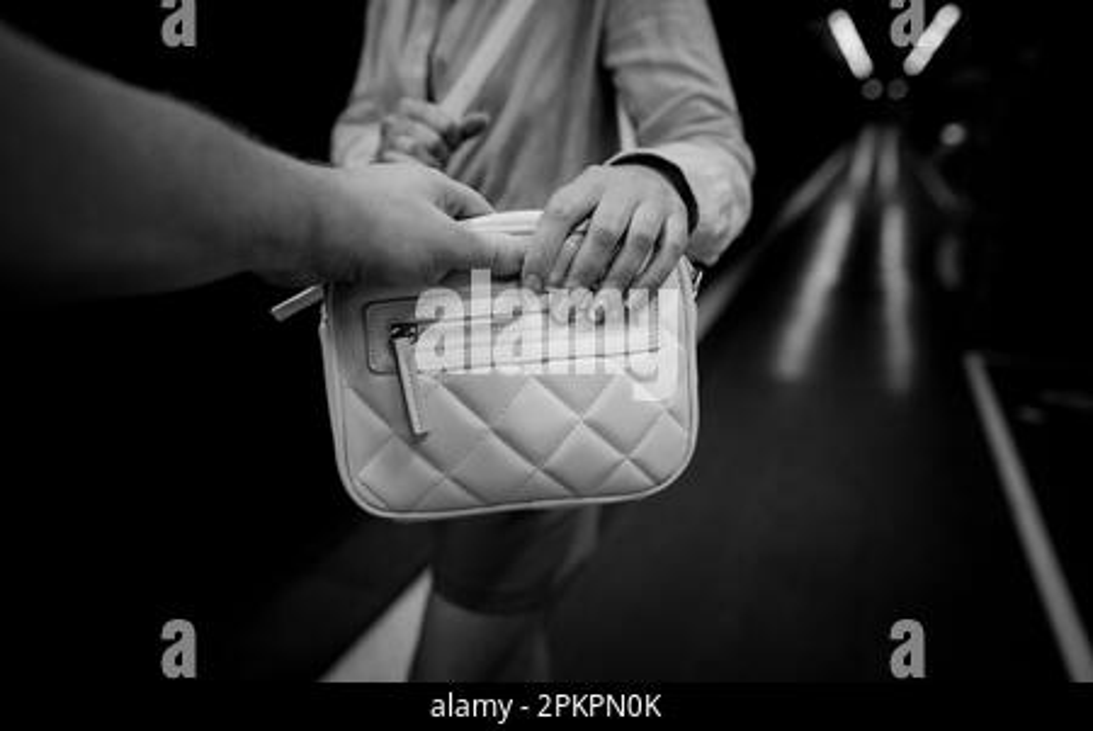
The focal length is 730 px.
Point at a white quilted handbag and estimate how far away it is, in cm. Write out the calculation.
Position in the image: (506, 394)
Edges: (331, 394), (695, 394)
Size in the image = 695 - 331 = 364 px
Actual size ≈ 22.0 cm
Distance = focal length × actual size / size in the image = 730 × 22.0 / 364 = 44.1 cm
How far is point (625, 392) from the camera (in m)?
0.447
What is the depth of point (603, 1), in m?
0.472
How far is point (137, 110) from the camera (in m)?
0.276
